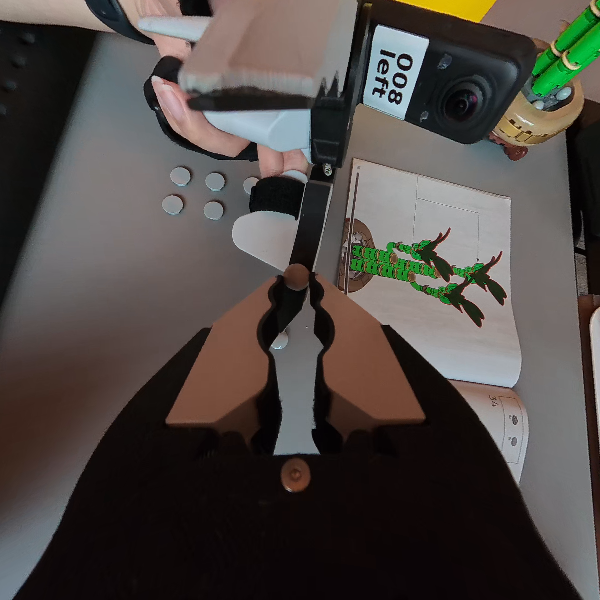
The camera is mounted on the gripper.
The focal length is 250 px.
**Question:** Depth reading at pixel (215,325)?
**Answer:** 0.097 m or so.

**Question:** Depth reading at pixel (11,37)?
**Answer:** 0.189 m or so.

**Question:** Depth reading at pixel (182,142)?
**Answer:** 0.158 m or so.

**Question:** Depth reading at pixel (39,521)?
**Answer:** 0.162 m or so.

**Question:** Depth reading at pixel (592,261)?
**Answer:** 0.274 m or so.

